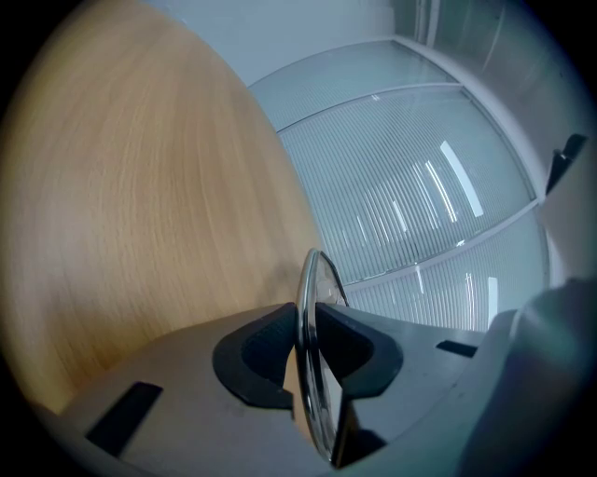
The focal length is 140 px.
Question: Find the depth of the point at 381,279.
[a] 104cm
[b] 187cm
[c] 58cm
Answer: [c]

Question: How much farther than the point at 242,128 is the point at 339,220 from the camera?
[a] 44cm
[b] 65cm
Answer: [a]

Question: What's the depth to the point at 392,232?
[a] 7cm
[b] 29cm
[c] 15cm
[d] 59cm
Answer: [d]

